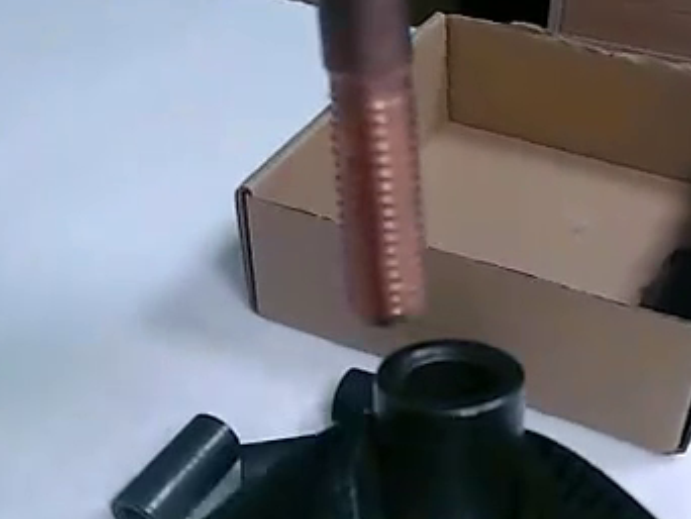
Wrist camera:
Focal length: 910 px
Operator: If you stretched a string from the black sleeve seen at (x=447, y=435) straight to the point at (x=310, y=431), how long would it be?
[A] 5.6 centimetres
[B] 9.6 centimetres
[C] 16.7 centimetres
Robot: C
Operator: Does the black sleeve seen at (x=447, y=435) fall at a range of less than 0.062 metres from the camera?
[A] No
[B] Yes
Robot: A
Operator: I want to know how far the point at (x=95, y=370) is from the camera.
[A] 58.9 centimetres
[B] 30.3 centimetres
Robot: B
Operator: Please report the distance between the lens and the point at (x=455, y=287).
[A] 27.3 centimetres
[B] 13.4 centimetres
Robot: A
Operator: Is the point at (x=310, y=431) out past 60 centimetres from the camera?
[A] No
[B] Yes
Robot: A
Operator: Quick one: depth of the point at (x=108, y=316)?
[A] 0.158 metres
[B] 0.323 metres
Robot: B
